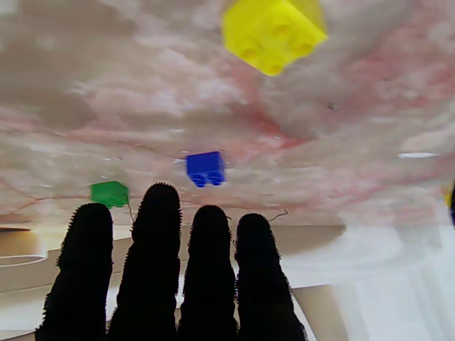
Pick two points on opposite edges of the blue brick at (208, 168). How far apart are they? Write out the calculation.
Real size: about 3.6 cm
Edge pixels: (186, 172), (224, 167)
Size in the image = sqrt((224 - 186)^2 + (172 - 167)^2) = 38 px
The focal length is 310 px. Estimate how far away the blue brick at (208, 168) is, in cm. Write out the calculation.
Distance from the camera = focal length * real size / size in the image = 310 * 3.6 / 38 = 29.4 cm
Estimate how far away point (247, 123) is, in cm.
23.6
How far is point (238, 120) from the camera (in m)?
0.232
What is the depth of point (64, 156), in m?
0.278
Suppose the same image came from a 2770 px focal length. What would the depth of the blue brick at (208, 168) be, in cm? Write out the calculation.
Distance from the camera = focal length * real size / size in the image = 2770 * 3.6 / 38 = 262.4 cm
